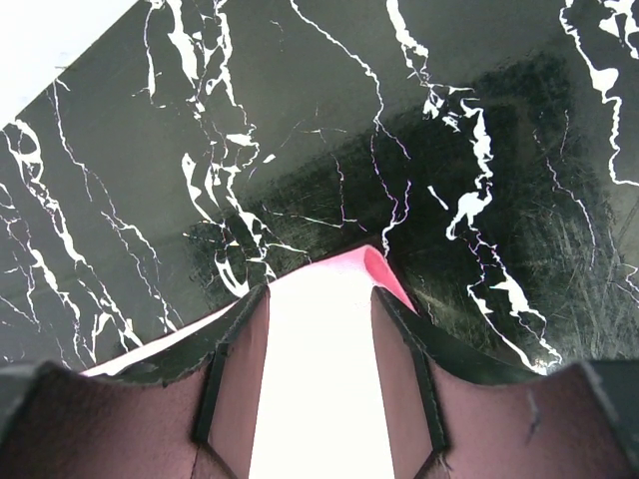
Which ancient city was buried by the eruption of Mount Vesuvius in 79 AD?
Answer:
Pompeii was buried by that eruption, along with nearby towns such as Herculaneum.
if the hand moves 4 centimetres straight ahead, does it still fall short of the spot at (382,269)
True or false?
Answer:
false
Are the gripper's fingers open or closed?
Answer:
They are open, with a clear gap between the tips.
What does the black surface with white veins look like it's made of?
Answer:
Marble, or something patterned like it
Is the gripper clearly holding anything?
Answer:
No, its fingers are over a white item with a pink edge, but they don't clearly grip it.
